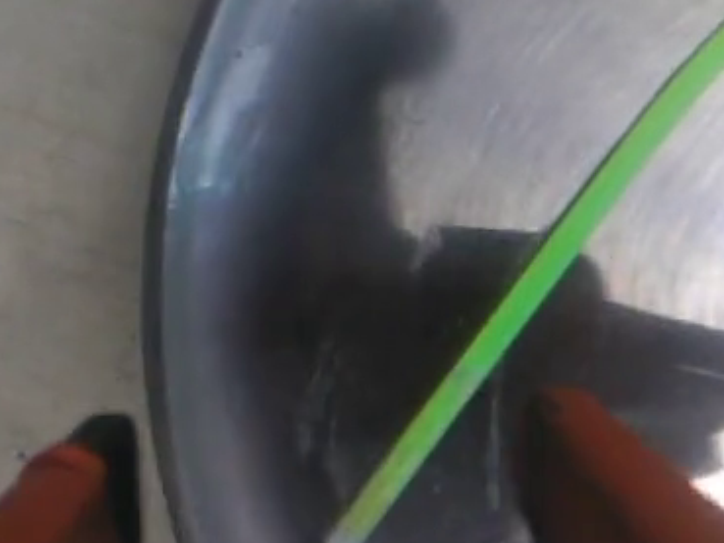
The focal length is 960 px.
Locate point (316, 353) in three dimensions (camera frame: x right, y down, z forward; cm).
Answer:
(-0.8, 1.4, 16.6)

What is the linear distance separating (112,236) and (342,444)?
0.183 ft

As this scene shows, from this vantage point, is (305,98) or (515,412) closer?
(515,412)

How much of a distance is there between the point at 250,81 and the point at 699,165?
7.4 centimetres

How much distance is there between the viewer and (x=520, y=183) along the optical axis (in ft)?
0.528

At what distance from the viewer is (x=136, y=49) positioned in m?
0.170

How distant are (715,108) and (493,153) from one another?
3.5cm

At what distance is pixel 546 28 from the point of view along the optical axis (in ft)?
0.514

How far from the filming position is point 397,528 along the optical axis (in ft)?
0.561

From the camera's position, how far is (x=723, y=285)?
0.158 meters

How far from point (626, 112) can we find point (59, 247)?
4.05 inches

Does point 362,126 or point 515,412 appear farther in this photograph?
point 362,126

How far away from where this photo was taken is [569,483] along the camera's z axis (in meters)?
0.092

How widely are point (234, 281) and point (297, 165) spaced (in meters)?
0.022

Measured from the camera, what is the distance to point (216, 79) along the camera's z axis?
15.5 centimetres

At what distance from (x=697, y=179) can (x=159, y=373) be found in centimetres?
9.4

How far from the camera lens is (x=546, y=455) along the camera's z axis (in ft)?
0.320

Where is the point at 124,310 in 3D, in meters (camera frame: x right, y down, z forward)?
(-0.043, 0.007, 0.176)

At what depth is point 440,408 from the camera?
16.7 cm

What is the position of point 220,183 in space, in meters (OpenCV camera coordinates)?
(-0.024, -0.015, 0.160)
